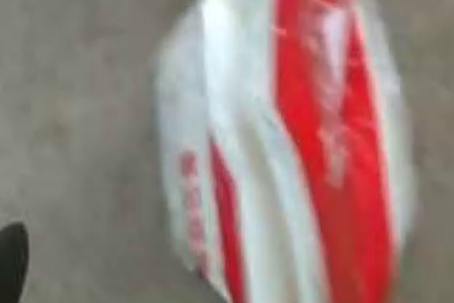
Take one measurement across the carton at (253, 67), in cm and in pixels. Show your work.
Actual size ≈ 8.2 cm
Edges: (155, 78), (392, 53)
Size in the image = √((392 − 155)² + (78 − 53)²) = 238 px
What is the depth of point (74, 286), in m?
0.23
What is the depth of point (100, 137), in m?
0.24
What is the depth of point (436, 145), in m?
0.24
